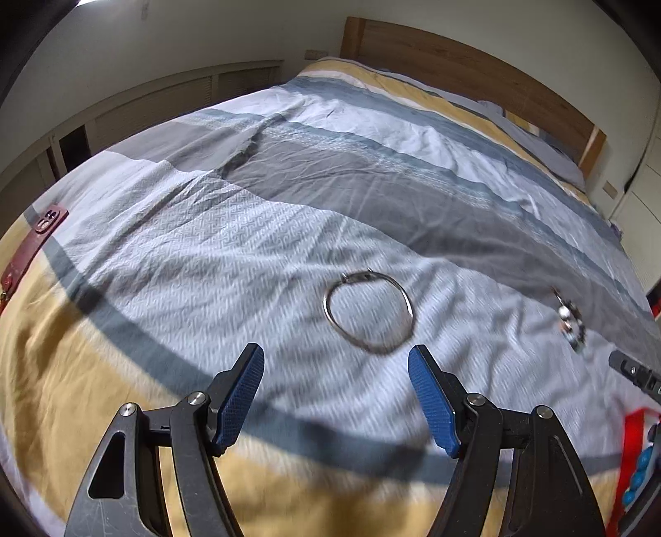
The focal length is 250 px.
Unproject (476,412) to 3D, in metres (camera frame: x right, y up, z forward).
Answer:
(0.045, -0.042, 0.064)

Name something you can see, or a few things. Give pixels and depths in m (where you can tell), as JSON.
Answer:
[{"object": "striped bedspread", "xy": [256, 248], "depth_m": 0.202}, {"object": "silver bangle", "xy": [369, 311]}]

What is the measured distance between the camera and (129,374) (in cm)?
11.7

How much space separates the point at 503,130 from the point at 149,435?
146.4 cm

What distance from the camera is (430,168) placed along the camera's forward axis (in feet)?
1.271

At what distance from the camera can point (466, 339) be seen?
7.18 inches

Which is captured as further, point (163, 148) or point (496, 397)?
point (163, 148)

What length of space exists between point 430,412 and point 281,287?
0.132 m

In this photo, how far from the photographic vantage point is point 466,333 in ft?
0.609

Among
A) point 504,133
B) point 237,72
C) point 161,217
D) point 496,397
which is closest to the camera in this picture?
point 496,397

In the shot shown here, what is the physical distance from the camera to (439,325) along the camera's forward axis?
0.187m

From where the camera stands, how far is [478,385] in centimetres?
15.9

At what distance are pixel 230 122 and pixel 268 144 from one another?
0.149 metres

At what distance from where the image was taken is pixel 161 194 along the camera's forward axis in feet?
0.711

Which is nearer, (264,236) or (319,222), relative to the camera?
(264,236)

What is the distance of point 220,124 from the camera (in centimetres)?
38.6

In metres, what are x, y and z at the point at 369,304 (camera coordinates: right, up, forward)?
(0.025, -0.017, 0.189)

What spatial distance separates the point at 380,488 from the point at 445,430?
0.263 feet
